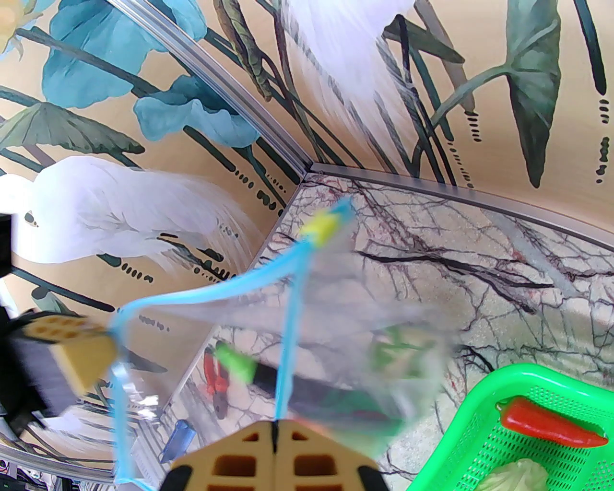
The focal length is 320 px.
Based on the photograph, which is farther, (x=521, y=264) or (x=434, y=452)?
(x=521, y=264)

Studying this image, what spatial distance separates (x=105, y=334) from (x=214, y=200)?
51.2 centimetres

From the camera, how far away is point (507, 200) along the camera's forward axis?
1.262ft

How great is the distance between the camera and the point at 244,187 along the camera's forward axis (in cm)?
68.8

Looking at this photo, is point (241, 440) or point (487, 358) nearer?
point (241, 440)

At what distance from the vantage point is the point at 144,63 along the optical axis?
1.556 ft

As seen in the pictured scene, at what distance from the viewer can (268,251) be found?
65.9 cm

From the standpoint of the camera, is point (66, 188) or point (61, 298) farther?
point (61, 298)

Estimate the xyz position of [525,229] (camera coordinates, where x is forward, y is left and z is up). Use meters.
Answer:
(0.348, -0.351, 0.027)

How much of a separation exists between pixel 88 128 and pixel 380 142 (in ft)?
1.641

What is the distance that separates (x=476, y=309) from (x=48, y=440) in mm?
927

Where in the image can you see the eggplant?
[326, 395]

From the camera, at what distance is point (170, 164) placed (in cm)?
57.2

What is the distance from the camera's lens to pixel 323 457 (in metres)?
0.064

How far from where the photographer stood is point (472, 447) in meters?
0.264

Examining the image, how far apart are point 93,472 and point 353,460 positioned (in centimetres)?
93.8

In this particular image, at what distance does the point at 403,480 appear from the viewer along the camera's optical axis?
0.301 metres

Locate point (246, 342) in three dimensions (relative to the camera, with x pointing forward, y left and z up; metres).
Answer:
(0.573, 0.055, -0.172)
